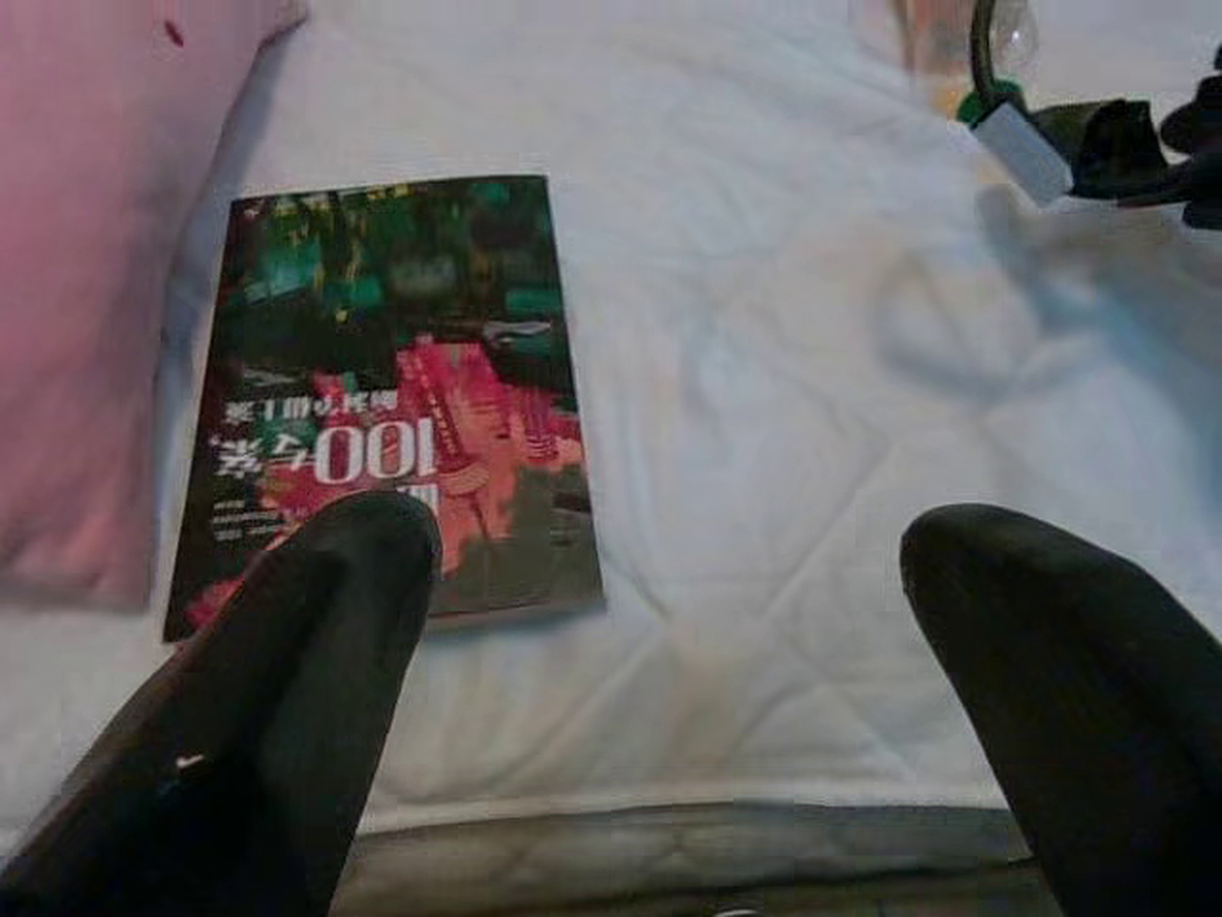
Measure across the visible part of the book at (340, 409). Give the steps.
Physical size ≈ 14.8 cm
Endpoints: (199, 420), (576, 393)
Apparent size = √((576 - 199)² + (420 - 393)²) = 378 px
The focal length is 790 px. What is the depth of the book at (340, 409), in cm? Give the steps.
Distance from the camera = focal length · physical size / apparent size = 790 · 14.8 / 378 = 30.9 cm
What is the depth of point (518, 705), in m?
0.29
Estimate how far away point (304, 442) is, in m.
0.30
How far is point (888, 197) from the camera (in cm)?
36.8
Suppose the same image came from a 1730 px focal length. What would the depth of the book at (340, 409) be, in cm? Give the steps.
Distance from the camera = focal length · physical size / apparent size = 1730 · 14.8 / 378 = 67.7 cm
